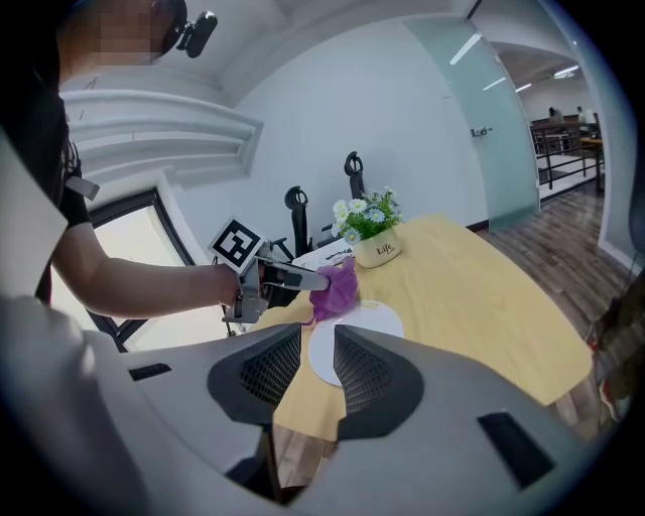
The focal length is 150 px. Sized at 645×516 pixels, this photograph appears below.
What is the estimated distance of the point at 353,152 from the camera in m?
1.009

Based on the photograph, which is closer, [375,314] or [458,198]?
[375,314]

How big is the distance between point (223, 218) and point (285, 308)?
1.332 meters

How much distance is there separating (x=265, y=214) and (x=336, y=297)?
1.860m

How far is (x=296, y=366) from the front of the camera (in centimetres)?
9.6

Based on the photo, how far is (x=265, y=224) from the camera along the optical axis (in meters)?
1.907

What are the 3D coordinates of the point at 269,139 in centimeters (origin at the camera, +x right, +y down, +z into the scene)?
(-56.5, -127.9, 142.7)

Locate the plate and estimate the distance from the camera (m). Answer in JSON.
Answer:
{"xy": [379, 320], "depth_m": 0.225}

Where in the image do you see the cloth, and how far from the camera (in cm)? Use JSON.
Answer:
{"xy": [341, 286], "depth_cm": 25.0}

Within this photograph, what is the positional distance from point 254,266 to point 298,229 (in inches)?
41.11

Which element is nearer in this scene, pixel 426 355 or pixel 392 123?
pixel 426 355

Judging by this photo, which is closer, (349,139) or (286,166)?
(349,139)

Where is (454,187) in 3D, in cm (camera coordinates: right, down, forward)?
(129.1, -63.4, 112.0)

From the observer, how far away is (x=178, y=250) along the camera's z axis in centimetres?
107.1

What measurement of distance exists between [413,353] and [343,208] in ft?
0.987

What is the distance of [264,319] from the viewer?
0.388 metres

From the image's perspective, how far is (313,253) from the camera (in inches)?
24.87

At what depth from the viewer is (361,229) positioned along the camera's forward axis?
0.326 metres

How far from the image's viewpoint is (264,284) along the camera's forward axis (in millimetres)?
224
